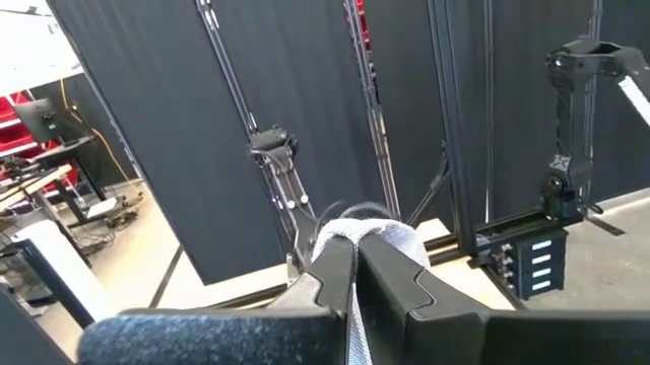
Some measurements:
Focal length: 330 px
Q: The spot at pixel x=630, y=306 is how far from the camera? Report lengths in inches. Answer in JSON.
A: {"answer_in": 51.3}
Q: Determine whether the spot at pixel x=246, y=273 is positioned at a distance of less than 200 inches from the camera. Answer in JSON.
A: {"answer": true}
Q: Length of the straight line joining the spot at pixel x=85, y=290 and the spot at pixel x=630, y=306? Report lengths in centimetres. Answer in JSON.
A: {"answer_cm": 243.7}
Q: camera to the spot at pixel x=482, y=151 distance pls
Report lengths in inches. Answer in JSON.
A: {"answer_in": 60.0}
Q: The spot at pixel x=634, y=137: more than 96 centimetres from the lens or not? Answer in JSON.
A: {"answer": true}
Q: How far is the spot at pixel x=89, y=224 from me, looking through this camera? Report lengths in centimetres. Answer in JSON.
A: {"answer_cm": 425.6}
